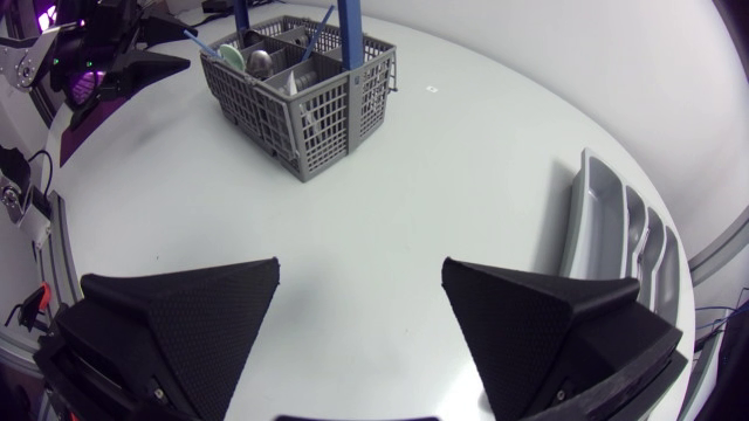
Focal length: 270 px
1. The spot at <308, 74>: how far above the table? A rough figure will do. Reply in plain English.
Measured up from the table, the spot at <308, 74> is at 4 inches.
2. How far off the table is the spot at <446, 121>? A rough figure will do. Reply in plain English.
Relative to the table, the height of the spot at <446, 121> is 0 inches.
